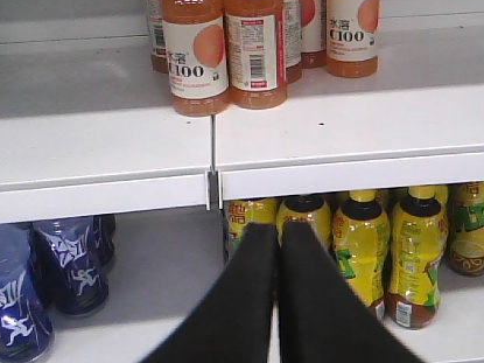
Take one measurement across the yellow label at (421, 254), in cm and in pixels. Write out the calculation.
Real span: about 5.6 cm
Edges: (391, 253), (440, 256)
Apparent span = sqrt((440 - 391)^2 + (256 - 253)^2) = 49 px
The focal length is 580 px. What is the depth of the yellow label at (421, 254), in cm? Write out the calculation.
Depth = focal length * real span / apparent span = 580 * 5.6 / 49 = 66.3 cm
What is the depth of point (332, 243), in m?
0.70
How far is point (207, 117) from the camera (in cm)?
61.7
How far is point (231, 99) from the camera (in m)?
0.64
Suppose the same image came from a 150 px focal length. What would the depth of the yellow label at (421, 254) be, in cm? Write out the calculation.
Depth = focal length * real span / apparent span = 150 * 5.6 / 49 = 17.1 cm
